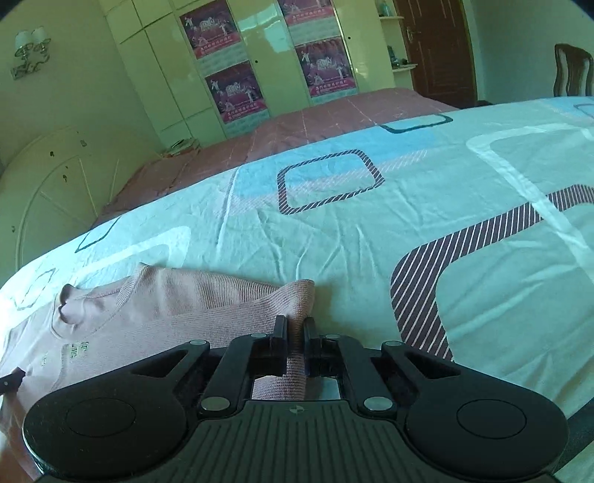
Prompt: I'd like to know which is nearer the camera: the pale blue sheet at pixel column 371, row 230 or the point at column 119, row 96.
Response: pale blue sheet at pixel column 371, row 230

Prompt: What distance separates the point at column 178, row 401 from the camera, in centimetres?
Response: 5.5

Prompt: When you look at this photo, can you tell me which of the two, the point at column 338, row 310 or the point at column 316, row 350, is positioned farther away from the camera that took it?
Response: point at column 338, row 310

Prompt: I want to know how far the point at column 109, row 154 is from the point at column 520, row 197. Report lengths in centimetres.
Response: 198.3

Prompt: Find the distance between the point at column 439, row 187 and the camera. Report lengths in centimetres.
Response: 21.5

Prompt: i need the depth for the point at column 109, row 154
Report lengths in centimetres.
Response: 141.6

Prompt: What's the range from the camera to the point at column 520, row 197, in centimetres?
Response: 17.3

